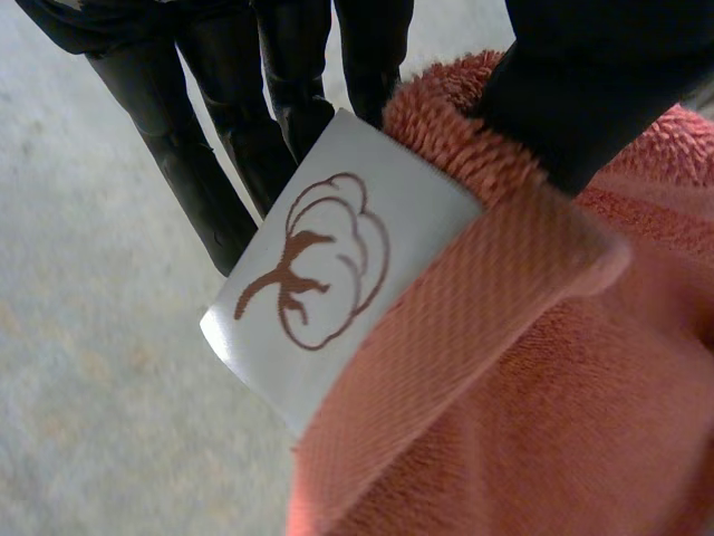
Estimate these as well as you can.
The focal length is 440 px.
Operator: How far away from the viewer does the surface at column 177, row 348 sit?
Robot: 67.2 cm
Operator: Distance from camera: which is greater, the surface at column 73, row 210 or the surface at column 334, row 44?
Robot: the surface at column 334, row 44
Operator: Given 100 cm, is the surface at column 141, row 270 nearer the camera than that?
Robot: yes
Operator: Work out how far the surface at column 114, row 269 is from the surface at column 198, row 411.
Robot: 25.3 cm
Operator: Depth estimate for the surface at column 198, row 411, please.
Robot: 66.4 cm
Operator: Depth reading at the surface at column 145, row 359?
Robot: 66.0 cm
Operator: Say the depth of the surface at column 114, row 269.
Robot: 67.2 cm
